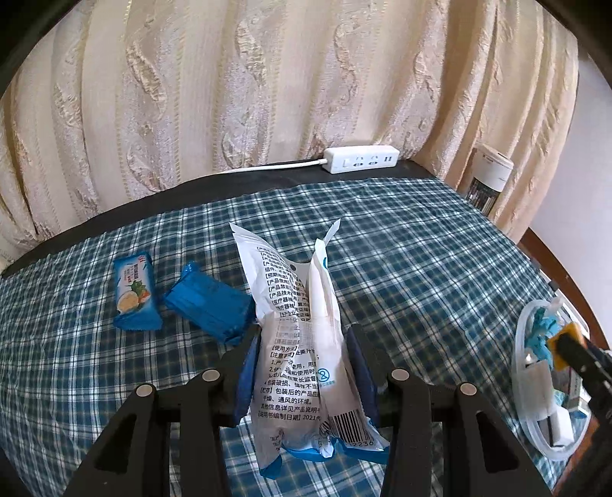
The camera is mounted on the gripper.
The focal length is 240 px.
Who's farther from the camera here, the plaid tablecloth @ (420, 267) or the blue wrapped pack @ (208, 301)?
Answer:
plaid tablecloth
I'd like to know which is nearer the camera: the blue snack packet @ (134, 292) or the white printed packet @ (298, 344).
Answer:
white printed packet
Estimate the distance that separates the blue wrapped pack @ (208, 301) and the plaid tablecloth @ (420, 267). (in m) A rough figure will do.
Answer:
0.24
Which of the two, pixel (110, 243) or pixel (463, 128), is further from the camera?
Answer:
pixel (463, 128)
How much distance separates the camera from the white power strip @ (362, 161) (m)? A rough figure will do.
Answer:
0.43
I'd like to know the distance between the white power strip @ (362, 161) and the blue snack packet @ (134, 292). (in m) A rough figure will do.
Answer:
0.44
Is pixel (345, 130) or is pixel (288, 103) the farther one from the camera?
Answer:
pixel (345, 130)
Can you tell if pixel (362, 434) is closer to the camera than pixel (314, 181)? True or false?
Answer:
True.
